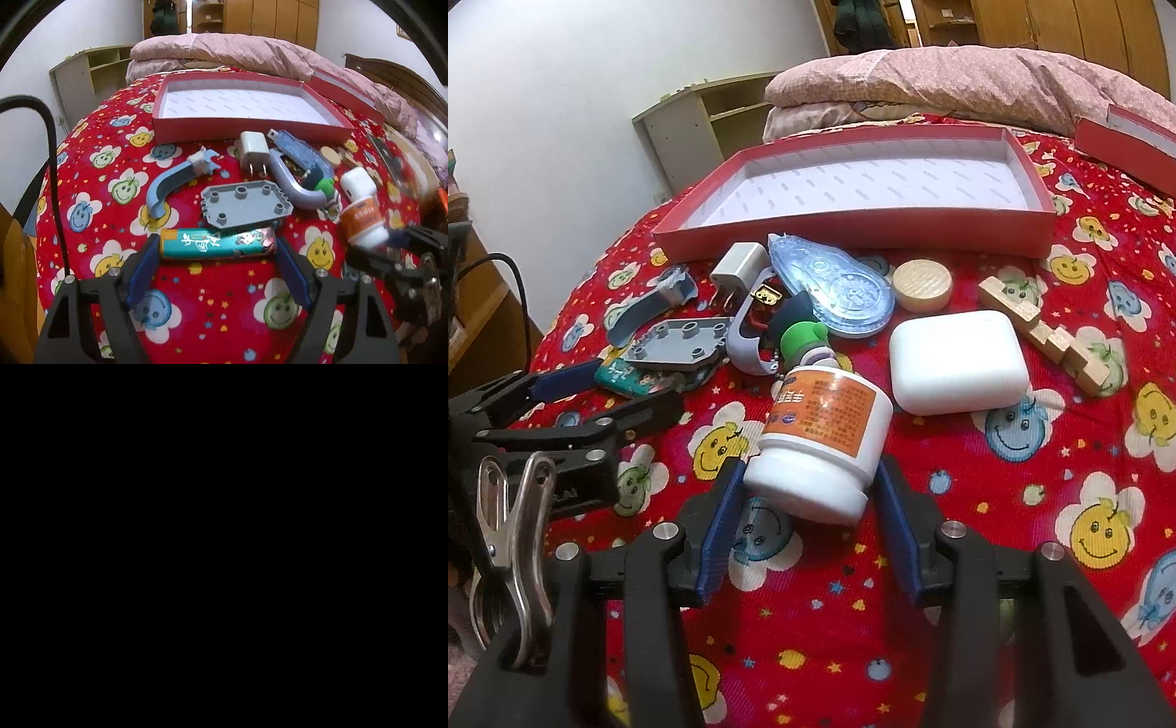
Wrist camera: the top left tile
Measure the straight-line distance from the red smiley-flower bedspread near 112,174 to the surface at 276,179.
Around 160 millimetres.
Looking at this photo, what's the depth of the red smiley-flower bedspread near 112,174?
151 millimetres, roughly.
Camera-to-red tray near 242,127 range?
Estimated at 170 millimetres.
